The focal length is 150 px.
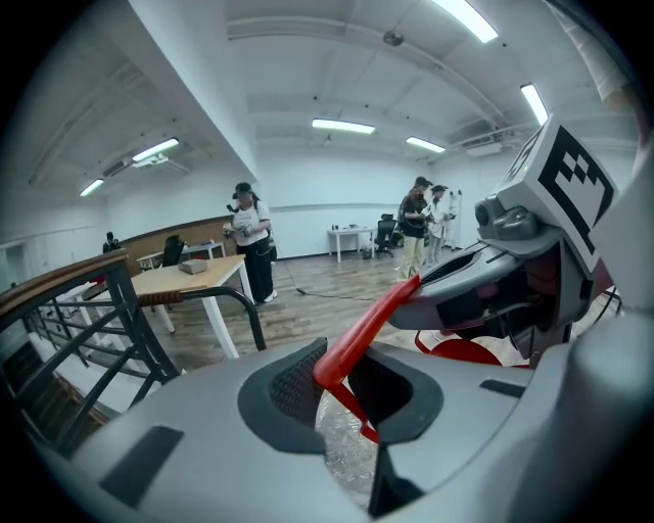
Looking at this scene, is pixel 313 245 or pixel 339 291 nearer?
pixel 339 291

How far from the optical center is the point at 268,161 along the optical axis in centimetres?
352.4

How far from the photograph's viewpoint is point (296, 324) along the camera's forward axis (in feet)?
5.052

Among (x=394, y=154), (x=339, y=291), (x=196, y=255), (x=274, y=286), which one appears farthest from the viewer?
(x=394, y=154)

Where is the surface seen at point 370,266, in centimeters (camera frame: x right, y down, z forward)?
(82.8, 6.0, 339.2)

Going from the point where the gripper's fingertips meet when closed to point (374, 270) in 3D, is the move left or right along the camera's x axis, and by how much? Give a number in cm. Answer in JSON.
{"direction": "right", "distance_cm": 83.9}

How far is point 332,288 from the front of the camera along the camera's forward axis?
2.374 meters

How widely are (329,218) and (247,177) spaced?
7.837ft

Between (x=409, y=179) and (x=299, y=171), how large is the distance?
364.6 cm

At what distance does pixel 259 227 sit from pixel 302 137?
313.3 centimetres

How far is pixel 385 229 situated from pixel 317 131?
10.038 ft

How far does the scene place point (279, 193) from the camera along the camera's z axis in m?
3.836

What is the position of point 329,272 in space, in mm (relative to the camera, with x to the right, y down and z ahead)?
(-68, 180, 3148)

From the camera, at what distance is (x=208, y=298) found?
672 millimetres

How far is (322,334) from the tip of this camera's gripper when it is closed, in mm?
1403

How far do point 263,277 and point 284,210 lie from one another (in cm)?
270.5

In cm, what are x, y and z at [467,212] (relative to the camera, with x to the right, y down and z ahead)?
(423.2, -159.3, 389.4)

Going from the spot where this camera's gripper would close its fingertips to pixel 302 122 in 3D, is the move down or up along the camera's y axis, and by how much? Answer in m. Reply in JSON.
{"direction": "up", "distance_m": 3.290}

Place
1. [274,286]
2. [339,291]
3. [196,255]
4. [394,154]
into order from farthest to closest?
[394,154] → [196,255] → [274,286] → [339,291]

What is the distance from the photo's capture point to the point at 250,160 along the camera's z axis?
2.632 m

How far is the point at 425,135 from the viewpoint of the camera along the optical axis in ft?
10.307

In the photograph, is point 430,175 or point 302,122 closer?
point 302,122

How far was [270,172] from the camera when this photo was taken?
3616 millimetres

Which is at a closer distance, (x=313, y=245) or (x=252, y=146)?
(x=252, y=146)

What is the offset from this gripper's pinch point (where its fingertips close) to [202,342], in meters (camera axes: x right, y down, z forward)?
(-1.304, 0.739, 1.080)

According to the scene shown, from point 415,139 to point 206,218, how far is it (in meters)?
5.609

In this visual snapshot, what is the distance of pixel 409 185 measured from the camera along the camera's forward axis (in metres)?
4.748
